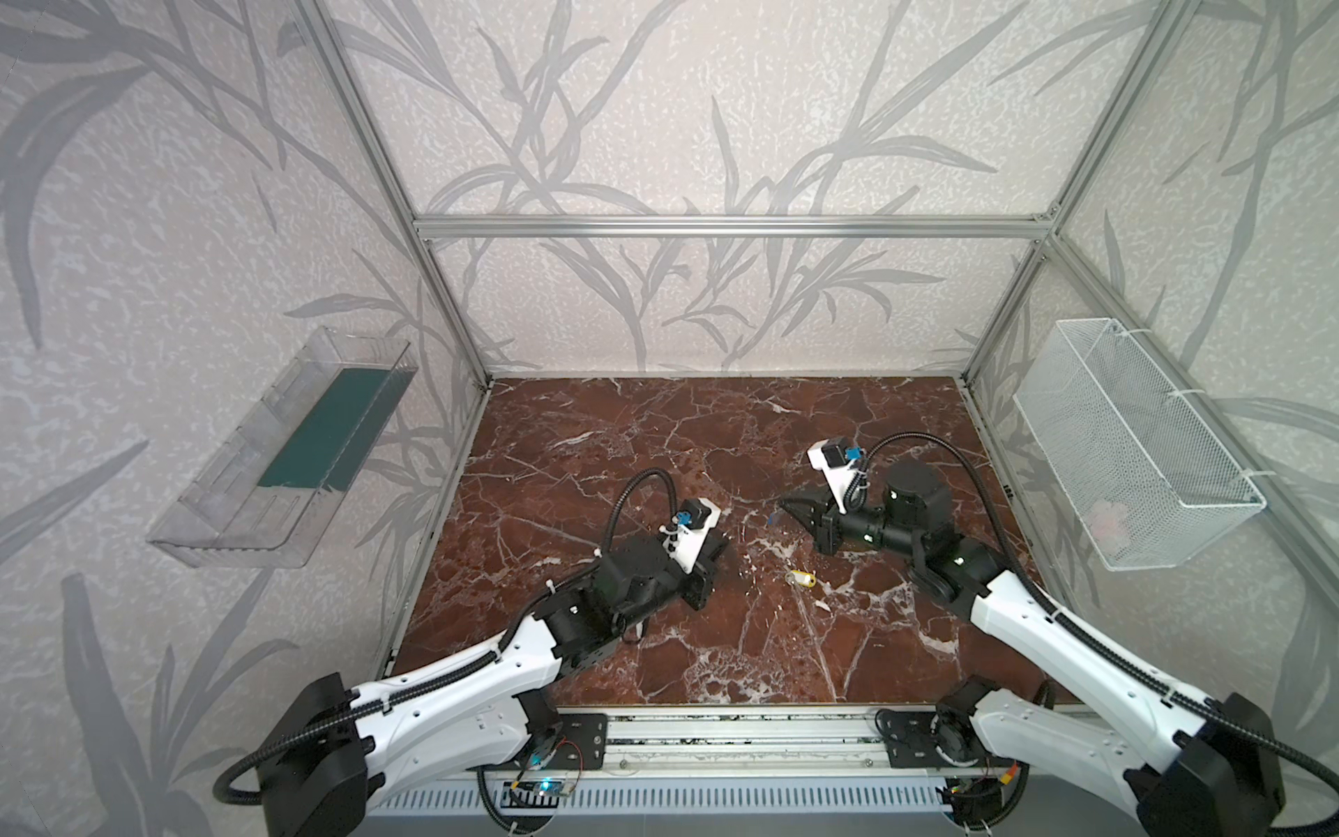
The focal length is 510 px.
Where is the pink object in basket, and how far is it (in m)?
(1106, 517), 0.758 m
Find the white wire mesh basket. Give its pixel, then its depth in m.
(1160, 501), 0.621 m
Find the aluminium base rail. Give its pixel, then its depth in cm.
(826, 739), 77.0 cm
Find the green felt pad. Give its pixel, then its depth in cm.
(335, 436), 64.5 cm
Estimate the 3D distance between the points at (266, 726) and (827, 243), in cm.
117.1
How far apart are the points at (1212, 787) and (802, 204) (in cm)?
90.9
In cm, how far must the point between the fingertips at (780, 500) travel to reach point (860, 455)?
15.5
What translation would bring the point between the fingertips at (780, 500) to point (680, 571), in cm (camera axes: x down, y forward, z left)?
7.9, -8.2, 14.1
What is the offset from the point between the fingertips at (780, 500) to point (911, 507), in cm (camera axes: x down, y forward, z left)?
-1.7, -16.0, -12.6
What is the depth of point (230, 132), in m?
0.616
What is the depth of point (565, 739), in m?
0.749
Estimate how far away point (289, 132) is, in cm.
70.4
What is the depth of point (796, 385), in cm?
122.3
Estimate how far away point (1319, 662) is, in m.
0.576
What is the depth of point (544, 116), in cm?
83.8
